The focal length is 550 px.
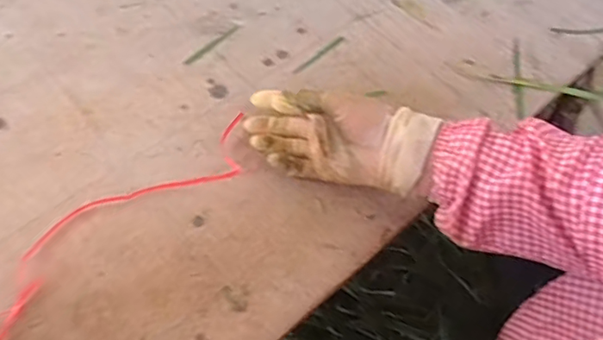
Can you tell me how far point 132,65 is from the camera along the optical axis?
553 millimetres

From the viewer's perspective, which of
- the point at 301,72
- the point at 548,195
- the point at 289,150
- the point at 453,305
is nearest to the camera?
the point at 548,195

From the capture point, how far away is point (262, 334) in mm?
426

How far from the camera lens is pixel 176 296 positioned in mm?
434

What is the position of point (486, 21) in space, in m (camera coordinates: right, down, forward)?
(0.207, -0.167, 0.614)

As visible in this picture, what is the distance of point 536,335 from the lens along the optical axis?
0.459 m

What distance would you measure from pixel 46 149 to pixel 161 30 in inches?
7.07

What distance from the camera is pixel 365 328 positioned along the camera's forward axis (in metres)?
0.671

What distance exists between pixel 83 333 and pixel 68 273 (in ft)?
0.166

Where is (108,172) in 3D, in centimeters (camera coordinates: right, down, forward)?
(-17.3, 0.2, 48.4)

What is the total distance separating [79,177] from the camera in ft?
1.572

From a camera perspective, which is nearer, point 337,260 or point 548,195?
point 548,195

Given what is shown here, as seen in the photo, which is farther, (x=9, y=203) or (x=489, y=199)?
(x=9, y=203)

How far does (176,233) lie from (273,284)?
9.4 cm

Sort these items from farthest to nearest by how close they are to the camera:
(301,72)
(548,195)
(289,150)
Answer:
(301,72) → (289,150) → (548,195)

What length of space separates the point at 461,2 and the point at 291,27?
200 mm

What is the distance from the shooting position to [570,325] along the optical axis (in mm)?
434

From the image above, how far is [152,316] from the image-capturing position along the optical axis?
424mm

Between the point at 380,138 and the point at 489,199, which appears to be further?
the point at 380,138

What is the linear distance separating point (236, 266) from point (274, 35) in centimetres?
26.1

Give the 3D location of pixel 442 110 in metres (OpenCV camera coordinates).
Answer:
(0.142, -0.060, 0.555)

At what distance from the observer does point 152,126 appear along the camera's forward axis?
0.515 m

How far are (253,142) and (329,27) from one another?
18.6 cm
